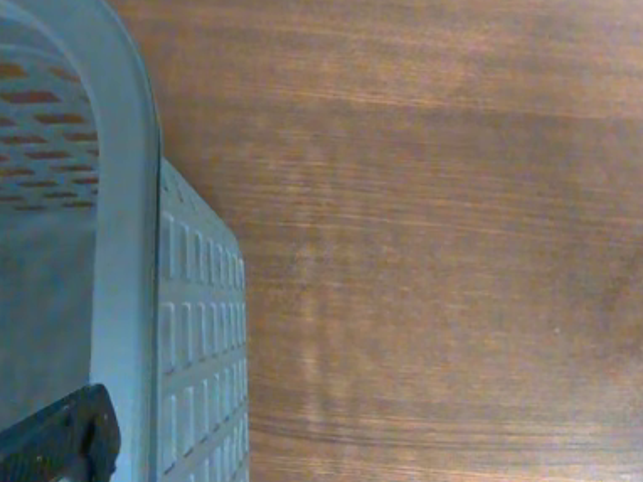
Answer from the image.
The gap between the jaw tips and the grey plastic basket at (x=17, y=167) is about 34.1 cm.
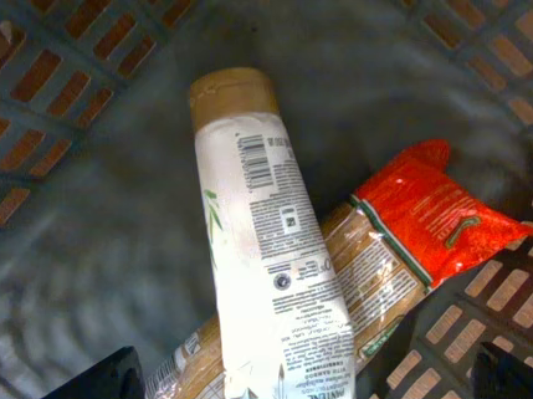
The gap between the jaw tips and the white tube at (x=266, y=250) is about 10.7 cm.
